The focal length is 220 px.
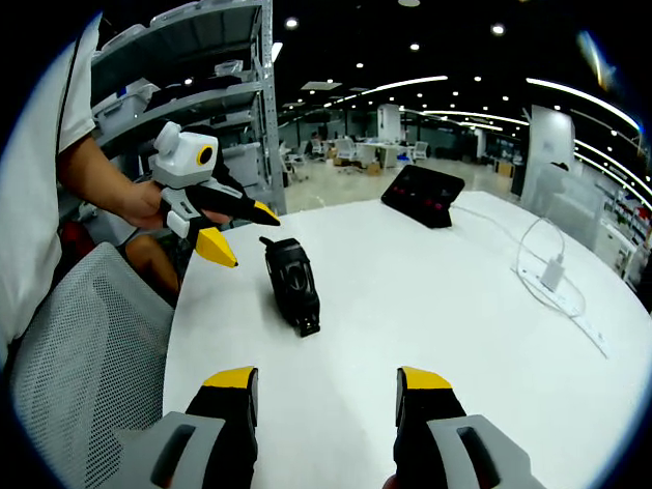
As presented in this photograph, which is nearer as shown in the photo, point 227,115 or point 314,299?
point 314,299

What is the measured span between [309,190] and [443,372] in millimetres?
3269

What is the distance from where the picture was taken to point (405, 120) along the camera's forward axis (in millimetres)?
4944

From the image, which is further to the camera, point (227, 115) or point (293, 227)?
point (227, 115)

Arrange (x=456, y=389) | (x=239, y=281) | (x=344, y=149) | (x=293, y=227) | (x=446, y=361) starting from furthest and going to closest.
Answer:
(x=344, y=149) > (x=293, y=227) > (x=239, y=281) > (x=446, y=361) > (x=456, y=389)

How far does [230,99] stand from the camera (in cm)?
84.1

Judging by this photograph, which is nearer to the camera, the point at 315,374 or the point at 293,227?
the point at 315,374

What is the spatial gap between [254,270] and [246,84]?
81.7cm

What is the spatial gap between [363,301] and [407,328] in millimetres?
70

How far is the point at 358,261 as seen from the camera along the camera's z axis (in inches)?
14.15

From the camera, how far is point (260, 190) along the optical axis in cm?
108.0

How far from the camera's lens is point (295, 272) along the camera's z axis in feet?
0.765

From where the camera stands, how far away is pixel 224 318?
26.1cm

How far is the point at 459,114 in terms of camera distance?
4388 millimetres

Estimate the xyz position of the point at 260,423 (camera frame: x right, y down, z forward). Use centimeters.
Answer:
(-5.9, 15.7, 14.0)

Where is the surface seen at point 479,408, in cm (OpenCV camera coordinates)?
(14.8, 15.3, 12.5)

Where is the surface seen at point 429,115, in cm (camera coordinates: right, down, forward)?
(277.3, -356.7, 473.2)

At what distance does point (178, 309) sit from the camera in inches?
10.86

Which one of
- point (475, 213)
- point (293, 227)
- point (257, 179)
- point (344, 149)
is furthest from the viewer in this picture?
point (344, 149)

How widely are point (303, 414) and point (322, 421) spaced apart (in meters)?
0.019

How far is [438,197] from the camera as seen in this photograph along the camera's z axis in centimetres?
47.0

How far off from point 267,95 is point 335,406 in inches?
39.85

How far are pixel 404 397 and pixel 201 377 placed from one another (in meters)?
0.216
